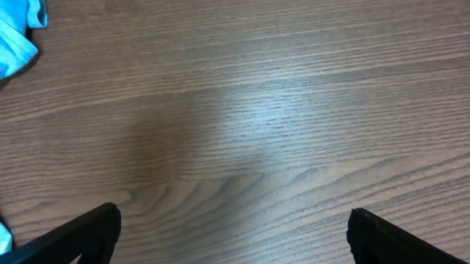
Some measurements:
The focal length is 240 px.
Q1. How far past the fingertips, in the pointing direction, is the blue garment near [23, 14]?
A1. Ignoring sideways offset, the blue garment near [23, 14] is ahead of the fingertips along the gripper's pointing direction by 0.163 meters.

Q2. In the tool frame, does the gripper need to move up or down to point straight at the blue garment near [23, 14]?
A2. In gripper coordinates, the vertical direction toward the blue garment near [23, 14] is up.

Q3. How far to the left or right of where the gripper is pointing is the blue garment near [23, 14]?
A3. For the fingers to line up with the blue garment near [23, 14], the hand should shift 0.188 meters to the left.

